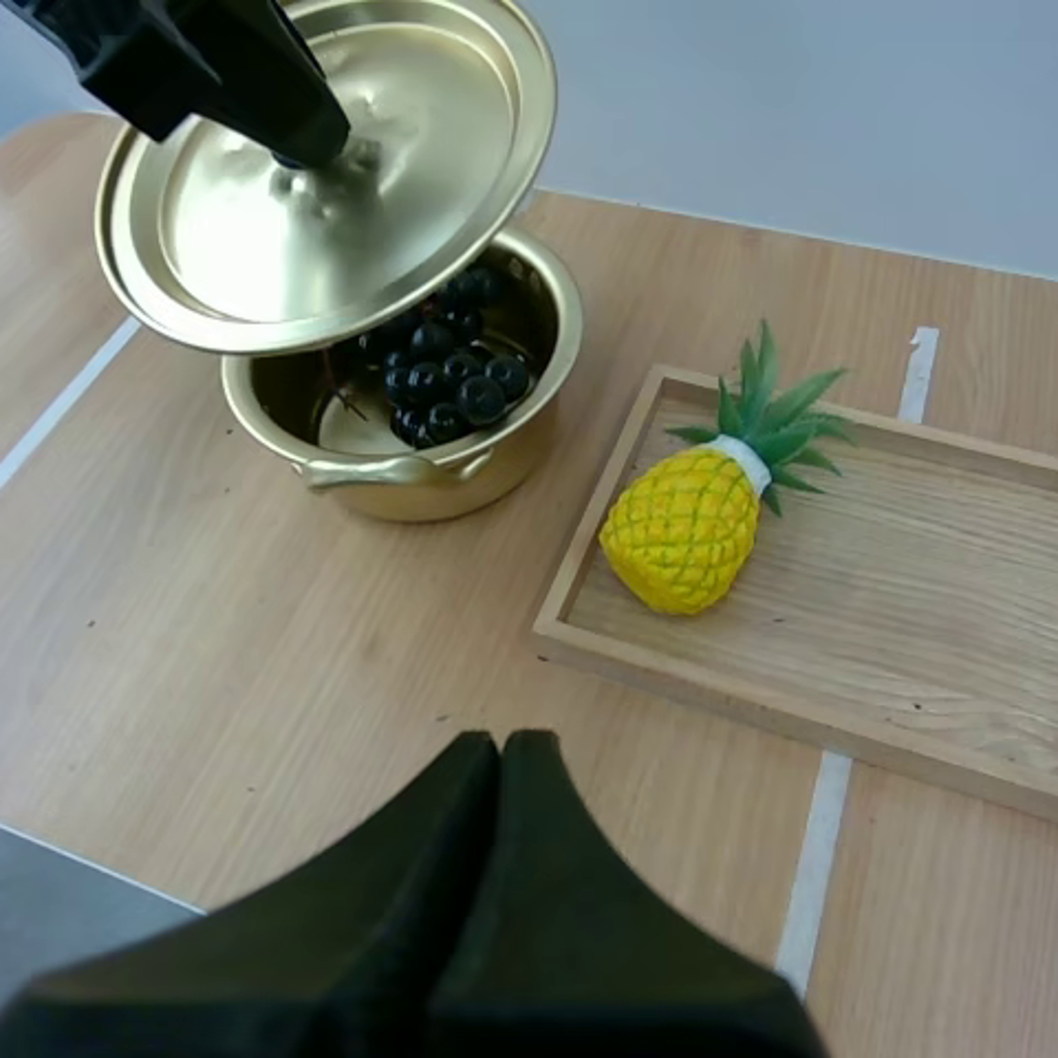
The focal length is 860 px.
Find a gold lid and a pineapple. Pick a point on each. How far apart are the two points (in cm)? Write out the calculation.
Gold lid: at (250, 254), depth ≈ 29.4 cm
Pineapple: at (679, 530), depth ≈ 33.0 cm
Offset across the image ≈ 17.8 cm
Depth offset = 33.0 - 29.4 = 3.6 cm
Total distance = √(offset across the image² + depth offset²) = √(17.8² + 3.6²) = 18.2 cm
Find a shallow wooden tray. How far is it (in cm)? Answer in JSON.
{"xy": [984, 618], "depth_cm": 36.4}
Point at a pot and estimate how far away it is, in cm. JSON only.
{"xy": [347, 457], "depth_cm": 33.7}
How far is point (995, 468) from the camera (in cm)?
39.7
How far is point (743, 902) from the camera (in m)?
0.316
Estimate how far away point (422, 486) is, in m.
0.337
